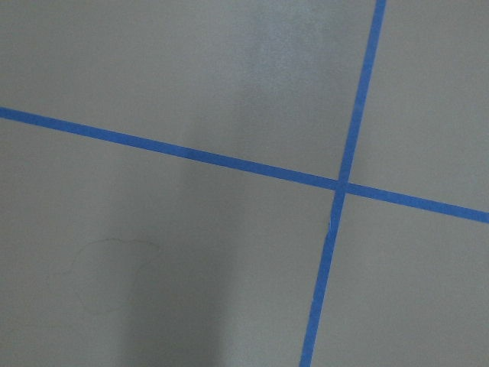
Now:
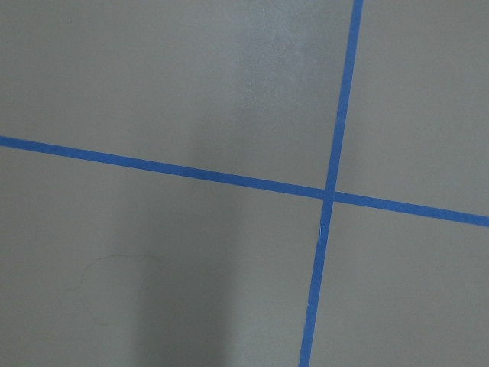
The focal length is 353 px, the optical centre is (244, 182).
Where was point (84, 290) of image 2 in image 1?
[75, 273]
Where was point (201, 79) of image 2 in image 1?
[211, 56]
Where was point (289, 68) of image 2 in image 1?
[307, 49]
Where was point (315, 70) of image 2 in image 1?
[334, 53]
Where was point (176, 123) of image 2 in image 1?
[182, 101]
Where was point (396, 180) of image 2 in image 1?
[413, 175]
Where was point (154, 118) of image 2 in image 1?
[159, 95]
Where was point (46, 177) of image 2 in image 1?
[40, 151]
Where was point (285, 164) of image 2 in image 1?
[296, 150]
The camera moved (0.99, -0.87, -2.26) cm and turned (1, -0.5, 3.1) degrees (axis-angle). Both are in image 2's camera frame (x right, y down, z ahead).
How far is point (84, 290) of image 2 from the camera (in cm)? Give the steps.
In image 1: (75, 273)
Lens distortion: small
Corrected for the turn = (75, 273) rotated by (-1, 0.5, -3.1) degrees = (83, 288)
Disparity in y = 288 - 290 = -2 px, too small to triangulate
Depth ≈ 35.5 cm
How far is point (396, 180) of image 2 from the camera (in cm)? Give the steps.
In image 1: (413, 175)
Lens distortion: small
Corrected for the turn = (413, 175) rotated by (-1, 0.5, -3.1) degrees = (416, 172)
Disparity in x = 416 - 396 = 20 px
Pixels from centre = 416 - 244 = 172 px
Depth = (focal length × move right - pixels from centre × move ahead) / disparity = (353 × 0.99 - 172 × (-2.26)) / 20 = (349.47 - (-388.72)) / 20 = 738.19 / 20 = 36.9 cm
